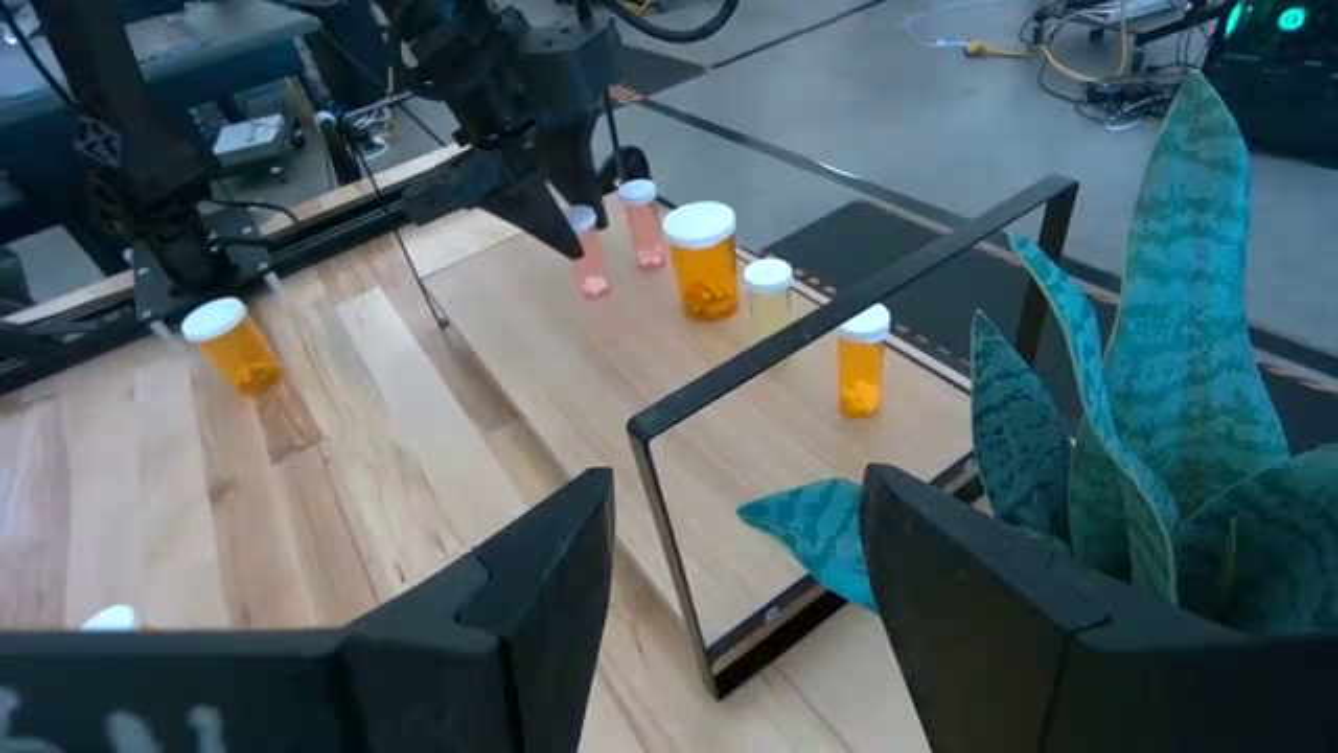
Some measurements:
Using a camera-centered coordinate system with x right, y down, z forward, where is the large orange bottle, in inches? (0.6, -2.8, 16.5)
